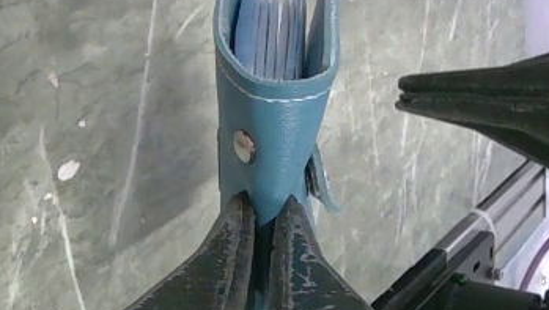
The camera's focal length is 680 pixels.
Which is closer to the camera if you compare the spot at (99, 217) and the spot at (386, 145)? Answer: spot at (99, 217)
Estimate the camera's range to the spot at (409, 199). In cm, please. Number only. Answer: 42.9
Tell me the distance from the camera to the spot at (87, 82). In cm, please. Number only. Answer: 21.7
Need depth of the spot at (356, 202) from the camera. In cm, please. Number only. Answer: 37.1
